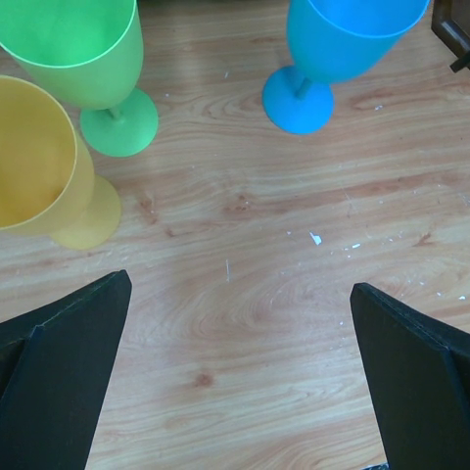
Query: Once the image is turned upside down by a half-turn rotation, is the green cup at pixel (79, 48) on the left or right of the blue goblet at pixel (338, 38)?
Result: right
Query: Suppose a check flags an error unless the blue goblet at pixel (338, 38) sits right of the gripper from the camera's view. Would the check pass?
Result: yes
